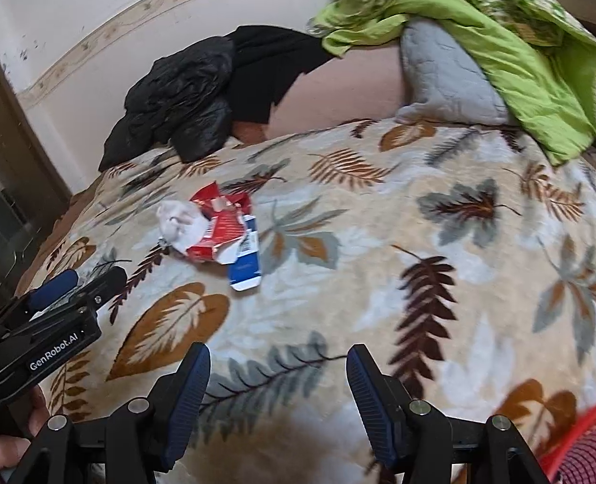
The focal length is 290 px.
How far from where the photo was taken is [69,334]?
0.120 m

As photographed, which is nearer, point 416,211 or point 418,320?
point 418,320

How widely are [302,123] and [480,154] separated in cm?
43.4

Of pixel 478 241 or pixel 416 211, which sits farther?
pixel 416 211

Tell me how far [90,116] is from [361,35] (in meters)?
1.046

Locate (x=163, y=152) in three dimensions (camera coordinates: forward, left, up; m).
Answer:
(0.718, 0.361, 0.255)

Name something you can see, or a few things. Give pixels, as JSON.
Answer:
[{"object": "red carton", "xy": [220, 235]}]

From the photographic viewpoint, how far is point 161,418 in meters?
0.065

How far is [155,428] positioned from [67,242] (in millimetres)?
686

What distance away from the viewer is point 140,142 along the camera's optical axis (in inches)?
28.16

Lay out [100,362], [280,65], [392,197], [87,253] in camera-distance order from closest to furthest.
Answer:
[100,362], [392,197], [87,253], [280,65]

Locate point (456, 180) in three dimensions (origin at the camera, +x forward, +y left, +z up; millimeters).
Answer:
(389, -238, 97)

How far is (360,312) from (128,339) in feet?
0.872

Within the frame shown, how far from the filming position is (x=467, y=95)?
1.588 feet

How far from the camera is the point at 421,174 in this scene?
399 millimetres

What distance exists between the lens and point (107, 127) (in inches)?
37.49

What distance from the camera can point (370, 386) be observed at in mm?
87

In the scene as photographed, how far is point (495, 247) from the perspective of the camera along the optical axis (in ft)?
0.903
